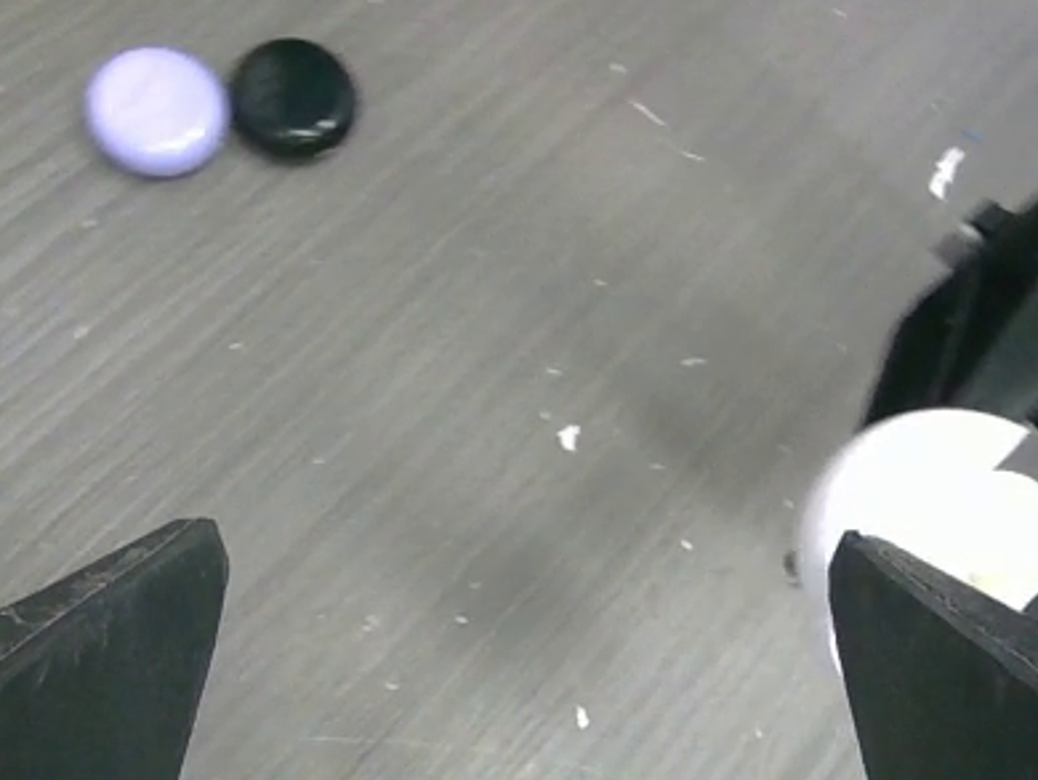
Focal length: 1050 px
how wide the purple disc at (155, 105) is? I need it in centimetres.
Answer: 4.9
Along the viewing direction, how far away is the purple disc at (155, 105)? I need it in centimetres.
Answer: 37.9
